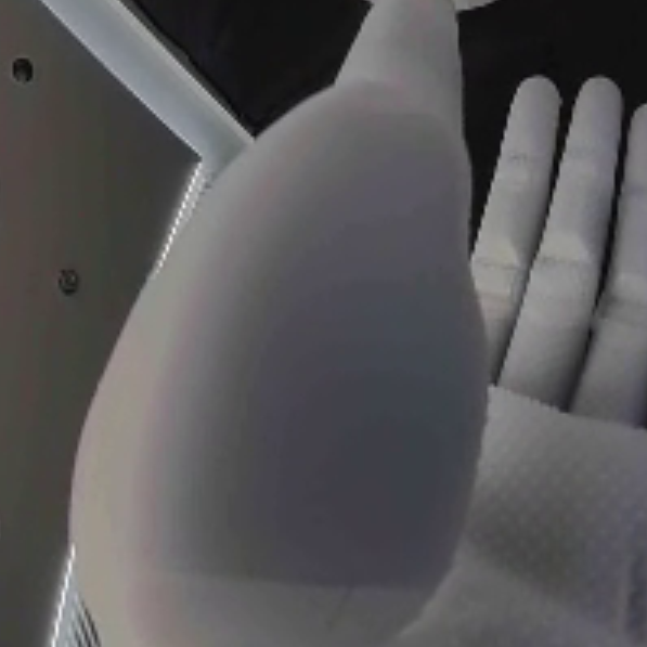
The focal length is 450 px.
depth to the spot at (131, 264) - 1310 mm
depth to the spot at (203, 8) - 1256 mm
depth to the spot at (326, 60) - 1283 mm
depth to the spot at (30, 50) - 1112 mm
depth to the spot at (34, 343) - 1110 mm
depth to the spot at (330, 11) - 1146 mm
